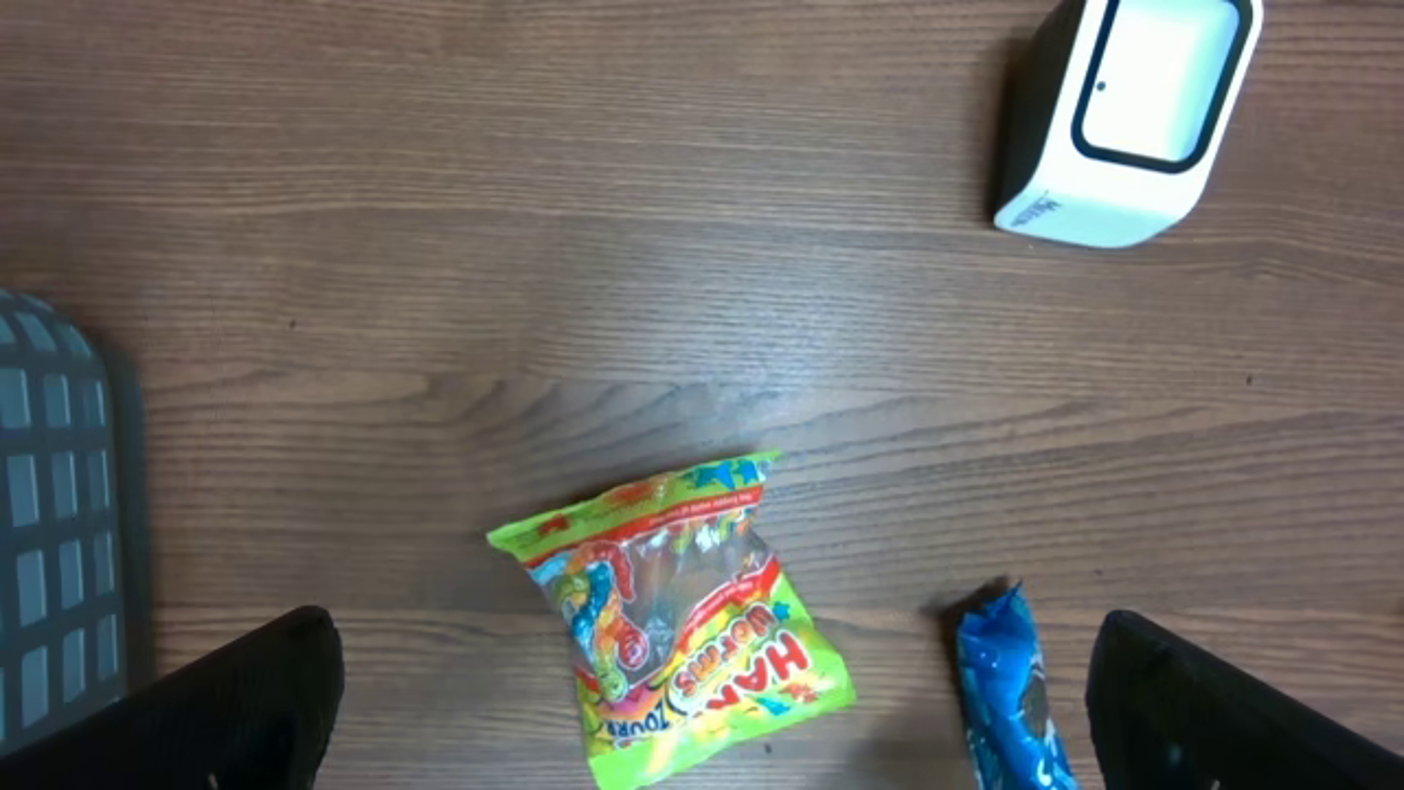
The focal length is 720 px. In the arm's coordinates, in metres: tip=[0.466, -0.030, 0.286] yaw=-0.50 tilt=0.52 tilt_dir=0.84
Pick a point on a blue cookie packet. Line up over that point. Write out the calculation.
Blue cookie packet: at (1016, 747)
Where the gripper would land: (637, 492)
Gap right in the picture ≈ 0.194 m
Gap up in the picture ≈ -0.130 m
Picture right, in the arm's axes = (cos(yaw), sin(yaw)) = (cos(-0.50), sin(-0.50)) = (0.878, -0.479)
Picture up, in the arm's axes = (-sin(yaw), cos(yaw)) = (0.479, 0.878)
Move = gap right * picture right + gap up * picture up = 0.194 * (0.878, -0.479) + (-0.130) * (0.479, 0.878) = (0.108, -0.207) m
Goal = tip + move = (0.466, -0.030) + (0.108, -0.207) = (0.574, -0.237) m
Length of the move = sqrt(0.108^2 + (-0.207)^2) = 0.233 m
Lined up already (within 0.02 m)? 0.233 >= 0.02, so no
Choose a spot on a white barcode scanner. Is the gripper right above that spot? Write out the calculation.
White barcode scanner: at (1128, 80)
Where the gripper would land: (637, 492)
Gap right in the picture ≈ 0.231 m
Gap up in the picture ≈ 0.200 m
Picture right, in the arm's axes = (cos(yaw), sin(yaw)) = (cos(-0.50), sin(-0.50)) = (0.878, -0.479)
Picture up, in the arm's axes = (-sin(yaw), cos(yaw)) = (0.479, 0.878)
Move = gap right * picture right + gap up * picture up = 0.231 * (0.878, -0.479) + 0.200 * (0.479, 0.878) = (0.299, 0.065) m
Goal = tip + move = (0.466, -0.030) + (0.299, 0.065) = (0.765, 0.035) m
Length of the move = sqrt(0.299^2 + 0.065^2) = 0.306 m
Lined up (within 0.02 m)? 0.306 >= 0.02, so no
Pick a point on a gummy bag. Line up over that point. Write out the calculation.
Gummy bag: at (709, 668)
Where the gripper would land: (637, 492)
Gap right in the picture ≈ 0.037 m
Gap up in the picture ≈ -0.088 m
Picture right, in the arm's axes = (cos(yaw), sin(yaw)) = (cos(-0.50), sin(-0.50)) = (0.878, -0.479)
Picture up, in the arm's axes = (-sin(yaw), cos(yaw)) = (0.479, 0.878)
Move = gap right * picture right + gap up * picture up = 0.037 * (0.878, -0.479) + (-0.088) * (0.479, 0.878) = (-0.010, -0.095) m
Goal = tip + move = (0.466, -0.030) + (-0.010, -0.095) = (0.456, -0.125) m
Length of the move = sqrt((-0.010)^2 + (-0.095)^2) = 0.096 m
Lined up already (within 0.02 m)? 0.096 >= 0.02, so no
